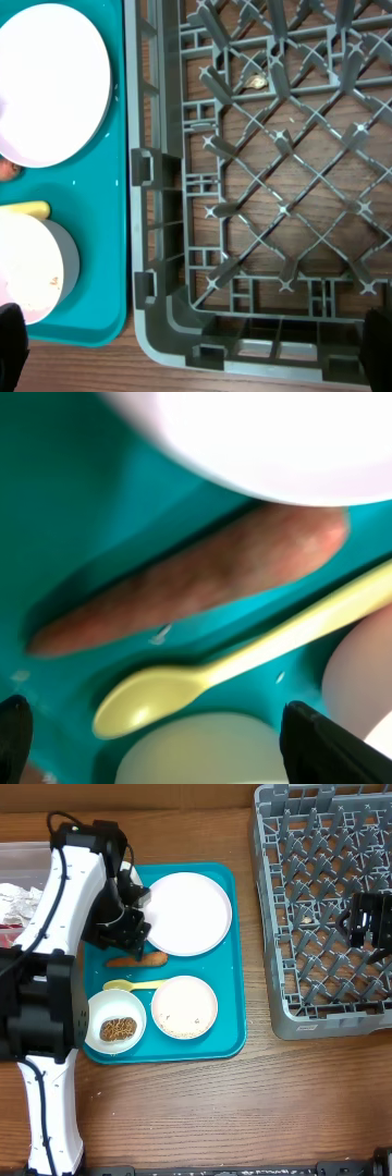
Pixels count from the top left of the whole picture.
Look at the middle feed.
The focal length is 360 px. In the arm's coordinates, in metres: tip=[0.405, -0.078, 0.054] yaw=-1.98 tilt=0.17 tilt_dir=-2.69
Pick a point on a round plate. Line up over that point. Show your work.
Round plate: pixel (320, 436)
Where the gripper would land: (142, 629)
Gap right in the picture: about 0.055 m
Gap up in the picture: about 0.062 m
Picture right, in the arm's axes = (cos(yaw), sin(yaw)) = (cos(-1.98), sin(-1.98)) = (-0.398, -0.917)
Picture up, in the arm's axes = (-sin(yaw), cos(yaw)) = (0.917, -0.398)
Move = gap right * picture right + gap up * picture up = 0.055 * (-0.398, -0.917) + 0.062 * (0.917, -0.398) = (0.035, -0.075) m
New position = tip + move = (0.405, -0.078) + (0.035, -0.075) = (0.440, -0.153) m
Length of the move = sqrt(0.035^2 + (-0.075)^2) = 0.083 m
Lined up before moving (within 0.02 m)? 0.083 >= 0.02, so no
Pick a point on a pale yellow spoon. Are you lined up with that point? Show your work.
Pale yellow spoon: pixel (266, 648)
Where the gripper would land: (142, 629)
Gap right in the picture: about 0.054 m
Gap up in the picture: about -0.024 m
Picture right, in the arm's axes = (cos(yaw), sin(yaw)) = (cos(-1.98), sin(-1.98)) = (-0.398, -0.917)
Picture up, in the arm's axes = (-sin(yaw), cos(yaw)) = (0.917, -0.398)
Move = gap right * picture right + gap up * picture up = 0.054 * (-0.398, -0.917) + (-0.024) * (0.917, -0.398) = (-0.043, -0.040) m
New position = tip + move = (0.405, -0.078) + (-0.043, -0.040) = (0.362, -0.118) m
Length of the move = sqrt((-0.043)^2 + (-0.040)^2) = 0.059 m
Lined up (within 0.02 m)? 0.059 >= 0.02, so no
